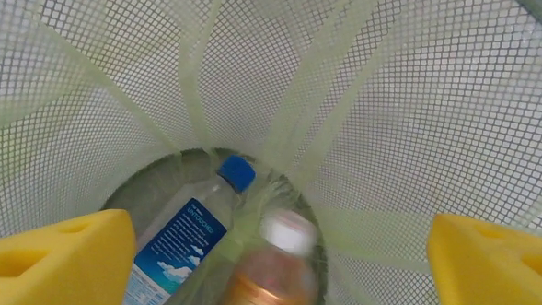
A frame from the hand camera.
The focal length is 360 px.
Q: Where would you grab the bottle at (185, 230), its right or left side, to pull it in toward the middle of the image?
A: right
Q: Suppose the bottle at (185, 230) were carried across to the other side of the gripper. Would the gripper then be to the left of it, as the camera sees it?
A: yes
